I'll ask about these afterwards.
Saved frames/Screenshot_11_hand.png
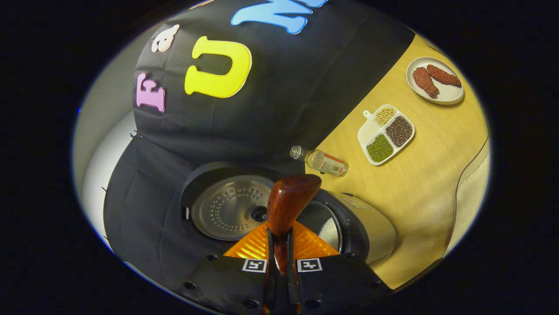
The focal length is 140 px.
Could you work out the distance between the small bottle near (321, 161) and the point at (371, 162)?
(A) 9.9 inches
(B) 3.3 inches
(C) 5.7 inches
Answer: C
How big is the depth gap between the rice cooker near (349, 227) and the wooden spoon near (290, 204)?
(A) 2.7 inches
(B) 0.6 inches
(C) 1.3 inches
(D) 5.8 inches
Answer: A
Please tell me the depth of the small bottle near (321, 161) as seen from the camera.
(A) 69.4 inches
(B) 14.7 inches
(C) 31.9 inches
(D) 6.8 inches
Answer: B
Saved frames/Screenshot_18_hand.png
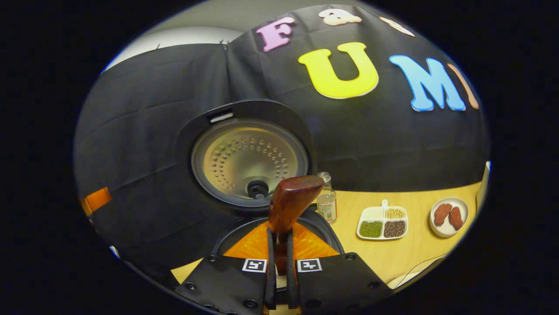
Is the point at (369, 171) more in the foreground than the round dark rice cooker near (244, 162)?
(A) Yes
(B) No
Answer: B
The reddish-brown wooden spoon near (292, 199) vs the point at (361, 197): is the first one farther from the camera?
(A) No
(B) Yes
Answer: A
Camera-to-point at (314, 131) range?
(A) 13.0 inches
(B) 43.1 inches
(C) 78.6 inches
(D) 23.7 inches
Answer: D
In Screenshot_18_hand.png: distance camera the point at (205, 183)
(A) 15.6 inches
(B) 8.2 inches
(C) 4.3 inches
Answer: B
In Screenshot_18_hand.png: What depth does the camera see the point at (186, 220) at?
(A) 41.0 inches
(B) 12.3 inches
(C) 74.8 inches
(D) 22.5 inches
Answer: D
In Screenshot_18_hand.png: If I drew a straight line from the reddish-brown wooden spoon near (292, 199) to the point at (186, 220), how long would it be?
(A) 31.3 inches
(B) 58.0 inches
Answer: A
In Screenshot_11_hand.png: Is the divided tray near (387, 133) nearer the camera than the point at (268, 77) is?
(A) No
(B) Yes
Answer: B
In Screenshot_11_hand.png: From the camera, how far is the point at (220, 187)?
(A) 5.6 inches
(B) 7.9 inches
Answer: B
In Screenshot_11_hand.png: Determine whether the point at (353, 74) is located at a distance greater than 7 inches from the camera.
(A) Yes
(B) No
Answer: A
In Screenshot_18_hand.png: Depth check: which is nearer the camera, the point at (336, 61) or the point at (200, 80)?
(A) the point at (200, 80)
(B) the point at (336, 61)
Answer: B
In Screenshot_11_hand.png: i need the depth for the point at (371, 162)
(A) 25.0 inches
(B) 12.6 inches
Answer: B
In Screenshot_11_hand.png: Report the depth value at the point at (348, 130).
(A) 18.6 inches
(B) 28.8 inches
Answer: A
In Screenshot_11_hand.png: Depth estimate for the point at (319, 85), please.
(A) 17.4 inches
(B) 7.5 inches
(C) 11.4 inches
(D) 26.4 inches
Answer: A
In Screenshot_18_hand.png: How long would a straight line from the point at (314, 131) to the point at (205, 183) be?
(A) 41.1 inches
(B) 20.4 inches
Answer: B
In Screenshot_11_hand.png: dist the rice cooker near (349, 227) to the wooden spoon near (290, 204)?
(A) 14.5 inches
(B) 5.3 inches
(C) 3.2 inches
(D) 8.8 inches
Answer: B
